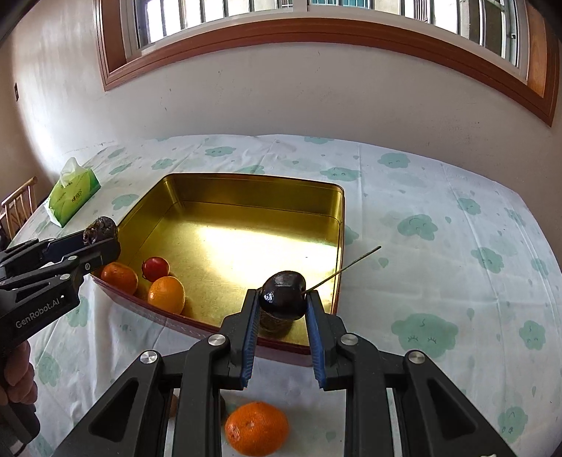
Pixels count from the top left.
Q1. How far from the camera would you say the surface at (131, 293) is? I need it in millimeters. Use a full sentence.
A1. The range from the camera to the surface at (131, 293) is 189 mm.

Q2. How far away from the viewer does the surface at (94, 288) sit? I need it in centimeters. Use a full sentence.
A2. Looking through the camera, the surface at (94, 288) is about 20.5 cm away.

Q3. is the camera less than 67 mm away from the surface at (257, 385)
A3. nope

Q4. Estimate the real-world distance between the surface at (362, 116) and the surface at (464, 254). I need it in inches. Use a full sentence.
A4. A string stretched from the surface at (362, 116) to the surface at (464, 254) would measure 16.3 in.

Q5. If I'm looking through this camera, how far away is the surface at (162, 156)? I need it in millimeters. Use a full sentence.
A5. The distance from the camera to the surface at (162, 156) is 455 mm.

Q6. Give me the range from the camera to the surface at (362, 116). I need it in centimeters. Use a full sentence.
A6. From where the picture was taken, the surface at (362, 116) is about 49.1 cm away.

